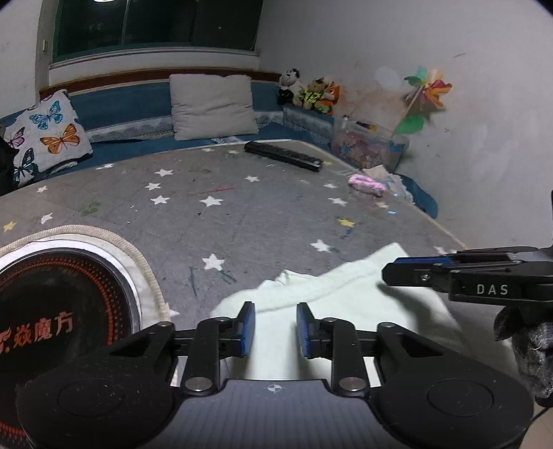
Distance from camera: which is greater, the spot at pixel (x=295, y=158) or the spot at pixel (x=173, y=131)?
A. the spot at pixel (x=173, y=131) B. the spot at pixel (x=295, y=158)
A
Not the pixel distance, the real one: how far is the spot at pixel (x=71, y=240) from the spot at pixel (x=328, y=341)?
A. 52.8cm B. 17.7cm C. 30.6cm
C
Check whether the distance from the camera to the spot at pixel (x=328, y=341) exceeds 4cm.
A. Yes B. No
A
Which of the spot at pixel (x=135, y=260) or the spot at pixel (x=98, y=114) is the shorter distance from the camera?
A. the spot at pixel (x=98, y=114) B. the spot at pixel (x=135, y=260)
B
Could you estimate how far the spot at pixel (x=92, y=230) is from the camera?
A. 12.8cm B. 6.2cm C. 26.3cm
C
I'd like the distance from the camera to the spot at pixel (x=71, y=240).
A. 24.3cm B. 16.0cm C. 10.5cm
A
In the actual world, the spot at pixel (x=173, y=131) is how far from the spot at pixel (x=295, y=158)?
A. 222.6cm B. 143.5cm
B
